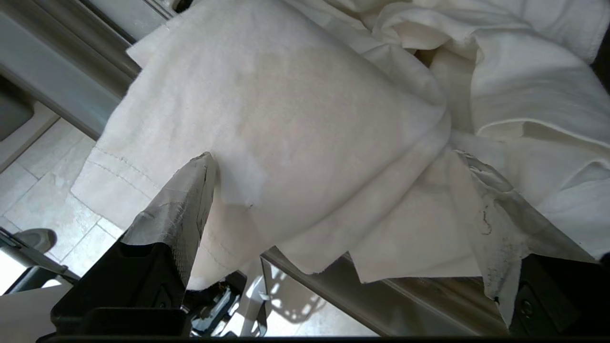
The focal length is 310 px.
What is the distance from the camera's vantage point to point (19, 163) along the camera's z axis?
142.9 cm

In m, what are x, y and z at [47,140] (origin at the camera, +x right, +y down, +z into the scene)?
(-1.225, -0.144, 1.449)

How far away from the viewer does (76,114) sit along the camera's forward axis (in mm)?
174

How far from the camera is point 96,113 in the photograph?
17.3 cm

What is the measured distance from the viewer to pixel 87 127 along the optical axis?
0.176m

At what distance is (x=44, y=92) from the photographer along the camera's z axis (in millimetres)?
169

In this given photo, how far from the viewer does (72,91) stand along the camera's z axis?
169 mm

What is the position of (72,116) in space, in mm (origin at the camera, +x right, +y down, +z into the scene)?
(-133, -31, 174)

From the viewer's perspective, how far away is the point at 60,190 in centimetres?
140.5

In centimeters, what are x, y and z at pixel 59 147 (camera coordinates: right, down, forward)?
(-116.3, -10.8, 144.3)

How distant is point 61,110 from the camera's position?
173mm

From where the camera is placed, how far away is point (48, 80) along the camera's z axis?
0.546 ft
